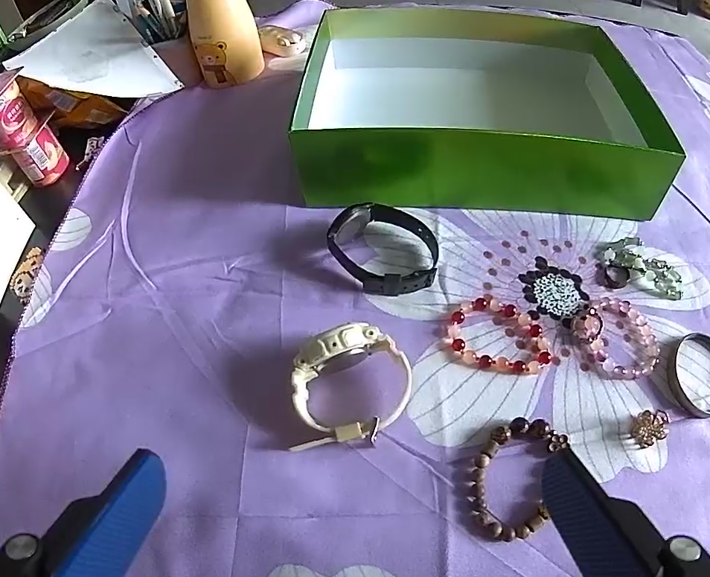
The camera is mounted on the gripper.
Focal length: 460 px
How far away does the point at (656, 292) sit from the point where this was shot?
27.5 centimetres
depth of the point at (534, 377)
25.3 centimetres
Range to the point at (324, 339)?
23.2 centimetres
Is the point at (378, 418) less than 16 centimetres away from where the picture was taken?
no
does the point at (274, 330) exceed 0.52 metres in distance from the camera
no
